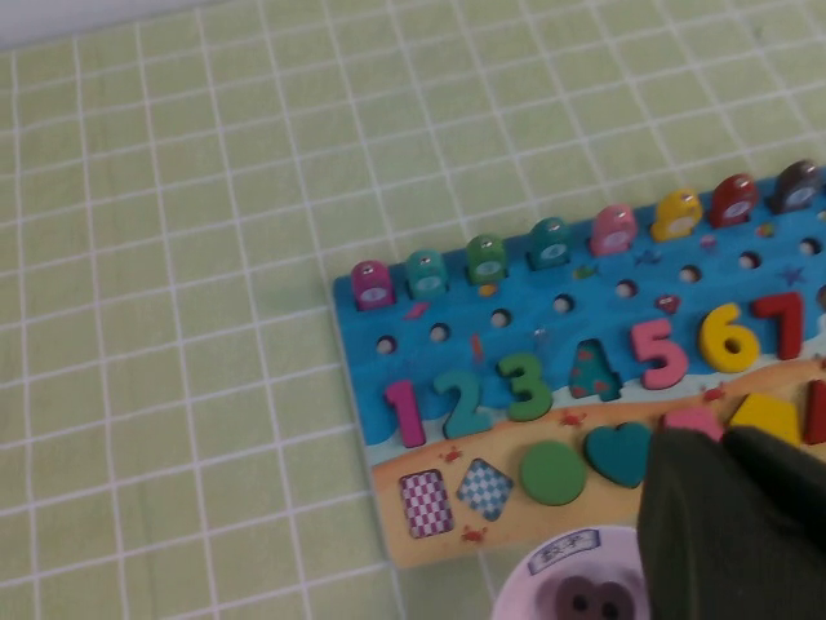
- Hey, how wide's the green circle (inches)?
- about 1.4 in
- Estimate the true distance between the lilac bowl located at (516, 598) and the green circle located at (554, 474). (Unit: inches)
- about 3.0 in
